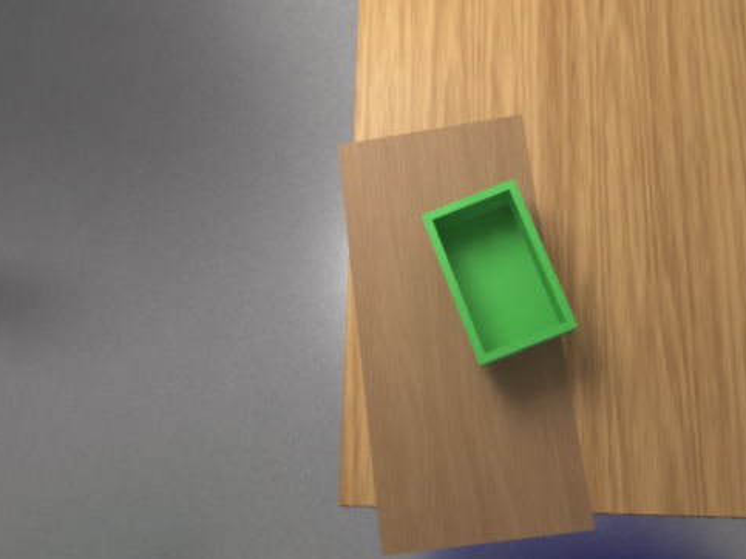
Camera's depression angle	76°
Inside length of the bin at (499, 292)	14.3 cm
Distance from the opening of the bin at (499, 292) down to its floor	5.5 cm
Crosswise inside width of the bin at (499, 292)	8.4 cm
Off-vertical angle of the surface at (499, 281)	90°
